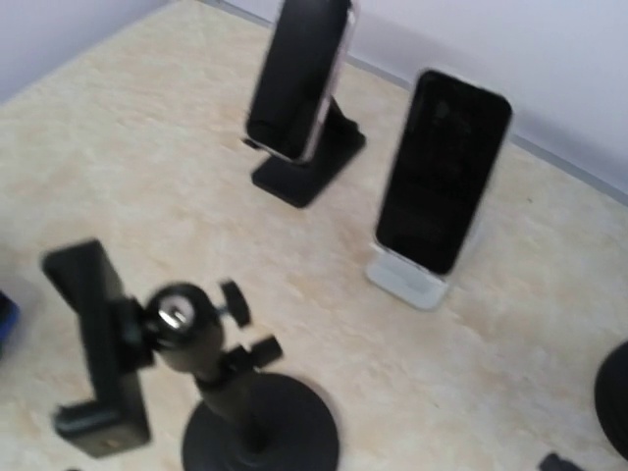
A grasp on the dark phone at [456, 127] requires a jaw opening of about 2.7 inches.
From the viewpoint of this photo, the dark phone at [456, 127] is 12.8 inches away.
